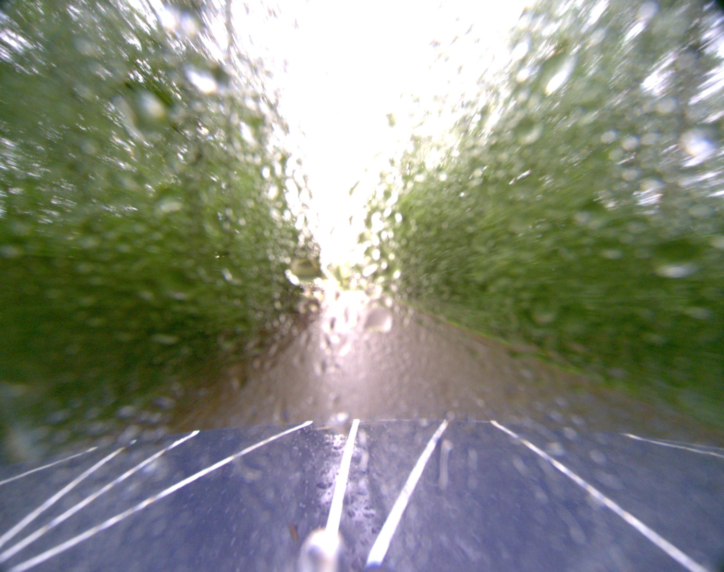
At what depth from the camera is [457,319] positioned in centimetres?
1086

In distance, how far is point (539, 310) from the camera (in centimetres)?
635

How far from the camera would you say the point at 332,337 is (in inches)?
321

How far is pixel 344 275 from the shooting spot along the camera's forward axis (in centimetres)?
6224

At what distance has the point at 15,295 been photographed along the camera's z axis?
11.3 feet

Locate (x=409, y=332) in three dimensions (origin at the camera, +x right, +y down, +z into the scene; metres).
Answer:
(1.46, 1.46, 8.38)

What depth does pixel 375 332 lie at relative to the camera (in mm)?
8273

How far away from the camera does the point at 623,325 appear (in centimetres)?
464

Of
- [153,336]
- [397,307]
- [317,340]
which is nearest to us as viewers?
[153,336]

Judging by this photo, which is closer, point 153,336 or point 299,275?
point 153,336

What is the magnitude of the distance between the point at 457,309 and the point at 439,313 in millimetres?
836

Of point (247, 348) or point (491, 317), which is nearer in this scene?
point (247, 348)

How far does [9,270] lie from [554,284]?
9860 mm

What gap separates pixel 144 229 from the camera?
30.5 ft

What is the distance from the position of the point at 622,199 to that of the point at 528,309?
145 inches

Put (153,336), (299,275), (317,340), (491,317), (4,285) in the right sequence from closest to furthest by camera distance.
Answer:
1. (4,285)
2. (153,336)
3. (317,340)
4. (491,317)
5. (299,275)

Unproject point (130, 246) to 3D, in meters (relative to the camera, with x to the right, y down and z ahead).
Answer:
(-9.57, -1.63, 10.79)

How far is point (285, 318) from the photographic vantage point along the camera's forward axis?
11741mm

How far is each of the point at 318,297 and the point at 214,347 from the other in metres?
23.3

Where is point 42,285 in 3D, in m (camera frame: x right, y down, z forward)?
(-4.56, -0.01, 3.71)

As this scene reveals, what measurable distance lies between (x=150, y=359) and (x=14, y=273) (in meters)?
2.02

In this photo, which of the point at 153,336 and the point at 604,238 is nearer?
the point at 604,238

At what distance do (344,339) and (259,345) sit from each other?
2.34 meters
